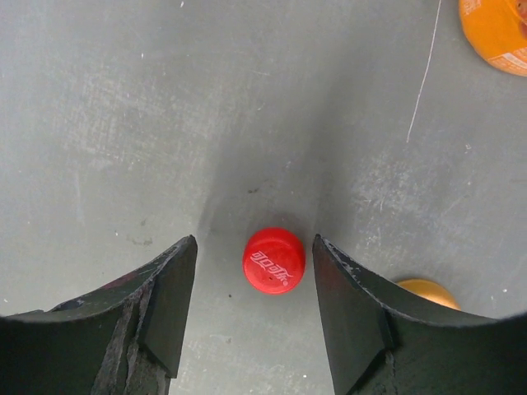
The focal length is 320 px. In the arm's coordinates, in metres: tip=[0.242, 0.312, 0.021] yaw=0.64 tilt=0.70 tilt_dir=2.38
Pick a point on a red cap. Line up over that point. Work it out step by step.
Red cap: at (273, 254)
Where the gripper would land: (255, 243)
Error right in the picture ≈ 0.009 m
Error up in the picture ≈ -0.003 m
Picture right, in the arm's axes = (cos(yaw), sin(yaw)) = (cos(0.64), sin(0.64)) = (0.802, 0.597)
Picture up, in the arm's axes = (-sin(yaw), cos(yaw)) = (-0.597, 0.802)
Move = error right × picture right + error up × picture up = 0.009 × (0.802, 0.597) + (-0.003) × (-0.597, 0.802) = (0.009, 0.003) m
Target = tip + move = (0.242, 0.312) + (0.009, 0.003) = (0.251, 0.315) m
Length of the move = √(0.009² + 0.003²) = 0.009 m
Lined up before moving (within 0.02 m)? 0.009 < 0.02, so yes
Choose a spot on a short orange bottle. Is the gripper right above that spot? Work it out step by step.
Short orange bottle: at (495, 24)
Where the gripper would land: (255, 243)
Error right in the picture ≈ 0.083 m
Error up in the picture ≈ 0.086 m
Picture right, in the arm's axes = (cos(yaw), sin(yaw)) = (cos(0.64), sin(0.64)) = (0.802, 0.597)
Picture up, in the arm's axes = (-sin(yaw), cos(yaw)) = (-0.597, 0.802)
Move = error right × picture right + error up × picture up = 0.083 × (0.802, 0.597) + 0.086 × (-0.597, 0.802) = (0.015, 0.119) m
Target = tip + move = (0.242, 0.312) + (0.015, 0.119) = (0.257, 0.431) m
Length of the move = √(0.015² + 0.119²) = 0.120 m
Lined up (within 0.02 m)? 0.120 ≥ 0.02, so no
